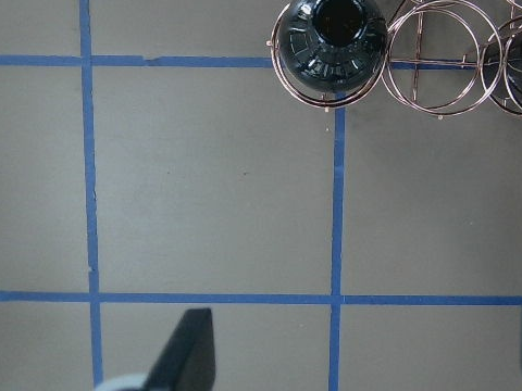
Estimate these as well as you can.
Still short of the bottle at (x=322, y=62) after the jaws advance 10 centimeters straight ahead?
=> Yes.
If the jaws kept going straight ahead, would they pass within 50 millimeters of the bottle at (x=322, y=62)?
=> No.
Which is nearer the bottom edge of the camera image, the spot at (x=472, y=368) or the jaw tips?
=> The spot at (x=472, y=368).
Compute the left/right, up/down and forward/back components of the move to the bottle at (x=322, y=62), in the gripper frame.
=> Left 1.5 centimeters, up 8.6 centimeters and forward 16.0 centimeters.
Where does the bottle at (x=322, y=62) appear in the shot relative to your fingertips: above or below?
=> Above.
